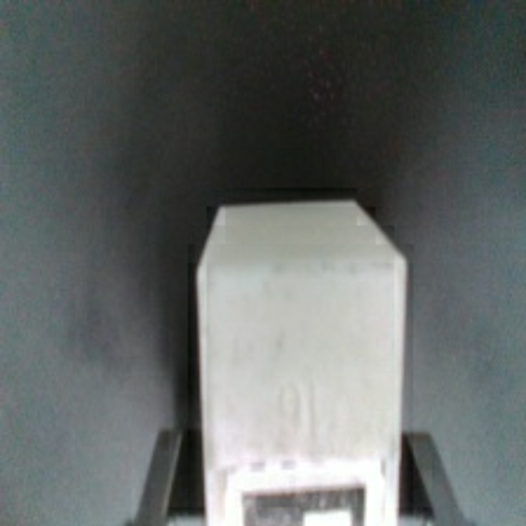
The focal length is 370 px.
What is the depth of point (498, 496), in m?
0.10
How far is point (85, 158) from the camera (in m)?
0.08
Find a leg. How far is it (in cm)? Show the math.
Location: (297, 329)
Endpoints: (200, 362), (402, 362)
Size in the image = 402 - 200 = 202 px
Real size ≈ 3.0 cm
Depth = focal length · real size / size in the image = 370 · 3.0 / 202 = 5.5 cm
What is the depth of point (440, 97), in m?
0.09
